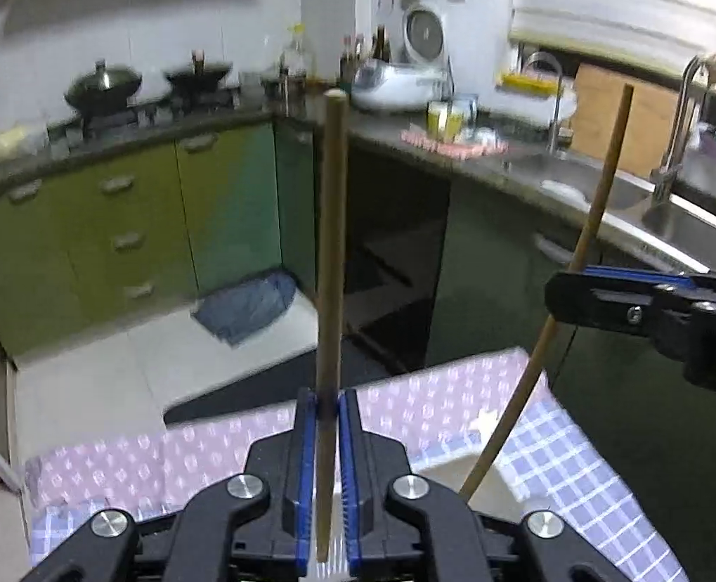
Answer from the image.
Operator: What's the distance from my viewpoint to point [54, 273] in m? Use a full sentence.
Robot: Point [54, 273] sits 1.30 metres from the camera.
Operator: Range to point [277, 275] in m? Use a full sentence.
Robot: From the lens, point [277, 275] is about 1.97 metres away.
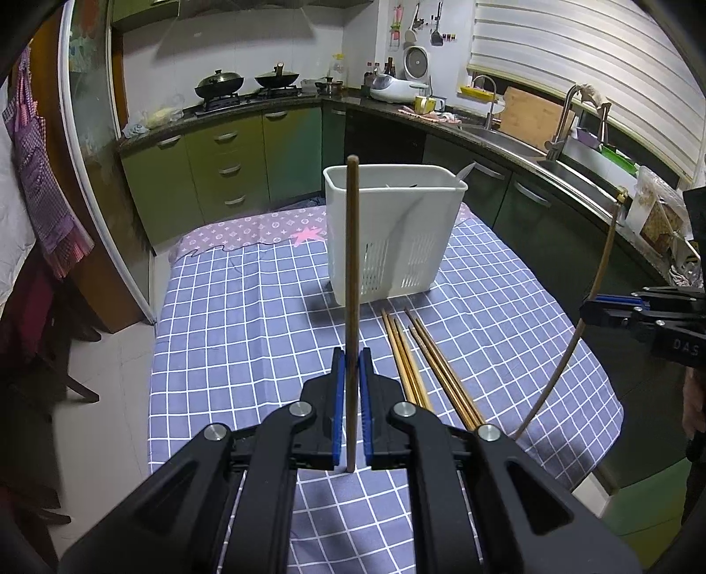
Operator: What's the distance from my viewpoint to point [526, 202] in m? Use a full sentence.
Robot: Point [526, 202] sits 0.70 metres from the camera.
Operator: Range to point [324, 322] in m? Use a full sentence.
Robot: From the lens, point [324, 322] is about 0.32 metres away.
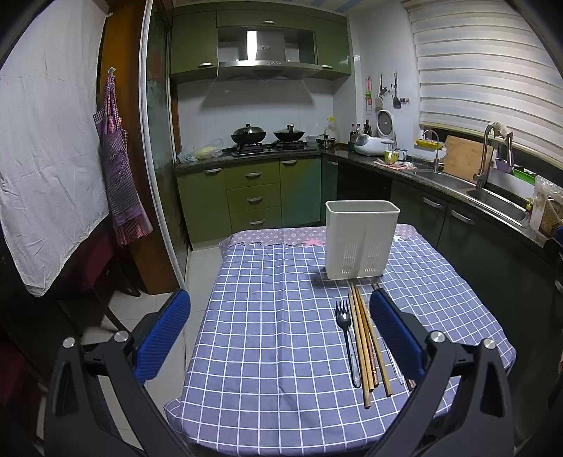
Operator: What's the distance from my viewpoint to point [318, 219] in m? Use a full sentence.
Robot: Point [318, 219] sits 2.17 metres from the camera.
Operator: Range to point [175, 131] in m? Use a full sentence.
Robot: From the lens, point [175, 131] is about 1.69 metres away.
